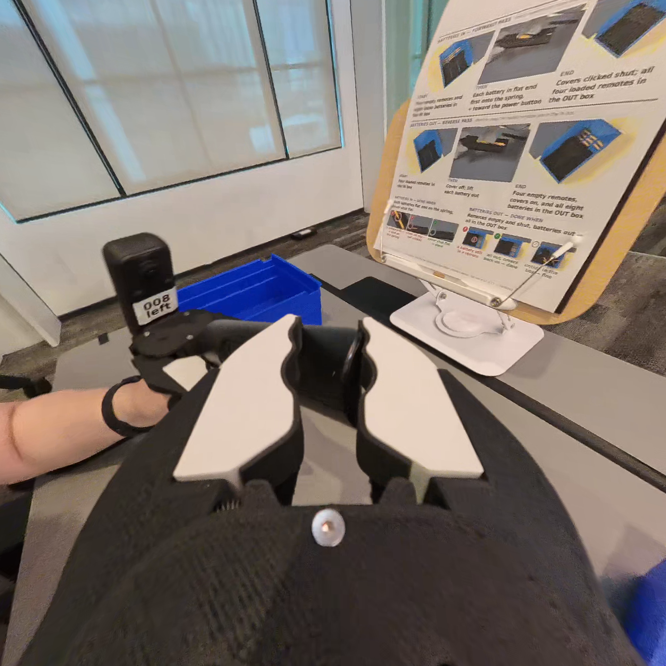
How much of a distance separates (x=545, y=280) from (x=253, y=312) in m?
0.546

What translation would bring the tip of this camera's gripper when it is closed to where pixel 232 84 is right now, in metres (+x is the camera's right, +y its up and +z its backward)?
(-0.865, 2.137, -2.265)

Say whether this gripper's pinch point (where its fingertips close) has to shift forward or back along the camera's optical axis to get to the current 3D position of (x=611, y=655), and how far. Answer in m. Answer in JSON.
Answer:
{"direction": "back", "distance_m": 0.106}

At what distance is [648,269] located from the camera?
179.8 centimetres

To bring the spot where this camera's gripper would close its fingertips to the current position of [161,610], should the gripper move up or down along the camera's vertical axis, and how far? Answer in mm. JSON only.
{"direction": "down", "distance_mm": 47}

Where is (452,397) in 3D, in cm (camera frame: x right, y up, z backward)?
(3.5, -1.9, -8.3)

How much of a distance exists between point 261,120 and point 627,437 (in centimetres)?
330.5

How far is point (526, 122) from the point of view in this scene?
0.296 metres

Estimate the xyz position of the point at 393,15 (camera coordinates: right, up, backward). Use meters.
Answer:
(0.554, 2.929, -2.574)

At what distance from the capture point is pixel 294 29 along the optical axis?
8.164 feet

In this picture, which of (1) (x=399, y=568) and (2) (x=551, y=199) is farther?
(2) (x=551, y=199)

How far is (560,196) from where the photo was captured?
0.282 meters

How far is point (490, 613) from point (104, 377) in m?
0.687

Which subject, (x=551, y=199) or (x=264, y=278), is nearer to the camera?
(x=551, y=199)

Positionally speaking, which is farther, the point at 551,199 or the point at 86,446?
the point at 86,446

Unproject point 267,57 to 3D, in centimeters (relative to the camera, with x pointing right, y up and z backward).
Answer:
(-57.4, 243.5, -246.6)

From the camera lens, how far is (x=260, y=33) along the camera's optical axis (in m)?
2.366

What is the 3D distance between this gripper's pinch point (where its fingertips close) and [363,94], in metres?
3.714

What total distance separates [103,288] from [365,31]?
3.331 m

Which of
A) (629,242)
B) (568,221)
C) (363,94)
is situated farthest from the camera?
(363,94)

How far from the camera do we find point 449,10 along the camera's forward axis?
0.362 m

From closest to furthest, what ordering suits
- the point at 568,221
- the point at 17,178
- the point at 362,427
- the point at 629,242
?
the point at 362,427
the point at 629,242
the point at 568,221
the point at 17,178

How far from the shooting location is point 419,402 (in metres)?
0.081

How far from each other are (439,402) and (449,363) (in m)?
0.405

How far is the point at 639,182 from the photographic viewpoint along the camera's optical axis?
0.240 metres

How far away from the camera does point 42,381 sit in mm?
1648

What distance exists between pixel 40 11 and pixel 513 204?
10.046ft
